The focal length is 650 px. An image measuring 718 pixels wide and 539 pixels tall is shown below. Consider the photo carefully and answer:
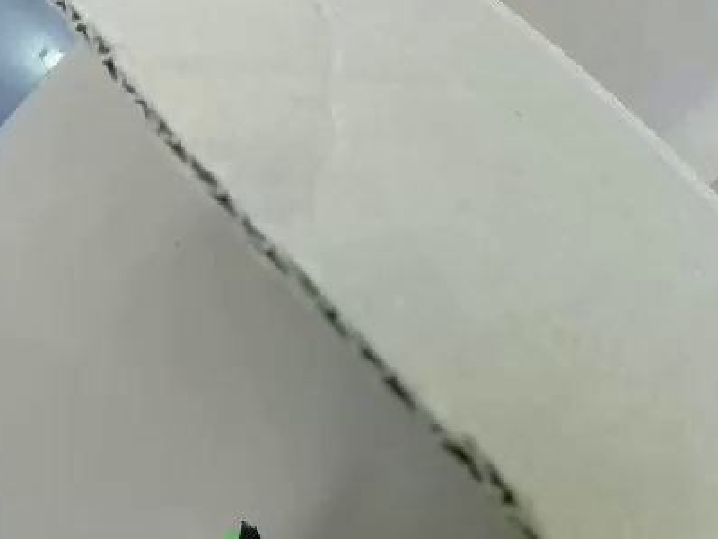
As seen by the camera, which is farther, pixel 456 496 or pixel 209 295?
pixel 209 295

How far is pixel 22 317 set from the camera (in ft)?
0.980

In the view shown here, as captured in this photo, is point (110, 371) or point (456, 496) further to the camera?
point (110, 371)

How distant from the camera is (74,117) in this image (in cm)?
31.4

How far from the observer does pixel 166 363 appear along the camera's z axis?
27.4 centimetres

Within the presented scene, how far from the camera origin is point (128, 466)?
10.60 inches

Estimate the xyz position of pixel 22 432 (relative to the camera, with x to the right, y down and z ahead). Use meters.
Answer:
(-0.169, 0.077, 0.287)

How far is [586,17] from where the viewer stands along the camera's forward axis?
0.858 ft

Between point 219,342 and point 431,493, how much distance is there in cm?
10.8

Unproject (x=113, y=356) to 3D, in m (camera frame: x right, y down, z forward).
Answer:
(-0.112, 0.038, 0.281)

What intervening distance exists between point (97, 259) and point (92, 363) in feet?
0.161

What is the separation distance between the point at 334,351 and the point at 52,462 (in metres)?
0.152

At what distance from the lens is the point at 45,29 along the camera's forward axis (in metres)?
1.517

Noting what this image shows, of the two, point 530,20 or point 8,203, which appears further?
point 8,203

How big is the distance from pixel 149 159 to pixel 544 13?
19.3cm

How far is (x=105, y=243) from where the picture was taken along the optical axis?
294 mm

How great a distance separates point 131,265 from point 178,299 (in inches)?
1.22

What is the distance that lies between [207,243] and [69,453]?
0.120m

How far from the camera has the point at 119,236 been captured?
292 millimetres

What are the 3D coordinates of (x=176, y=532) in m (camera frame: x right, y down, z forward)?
(-0.081, 0.112, 0.258)

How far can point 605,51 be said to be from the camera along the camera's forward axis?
25.7 cm
